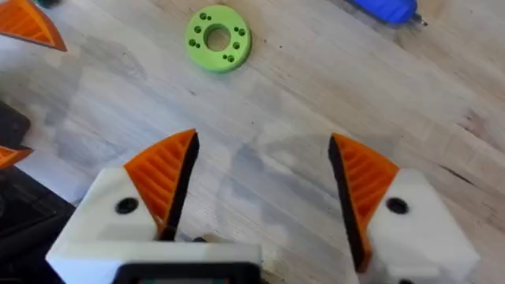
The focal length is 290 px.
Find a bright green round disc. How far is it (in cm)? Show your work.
Location: (216, 16)
Endpoints: (185, 38), (250, 38)
Apparent span = 250 - 185 = 65 px
True span ~ 8.9 cm
Distance = focal length * true span / apparent span = 290 * 8.9 / 65 = 39.7 cm
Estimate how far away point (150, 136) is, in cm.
42.1
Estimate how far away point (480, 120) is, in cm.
39.7
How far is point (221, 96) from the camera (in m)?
0.414
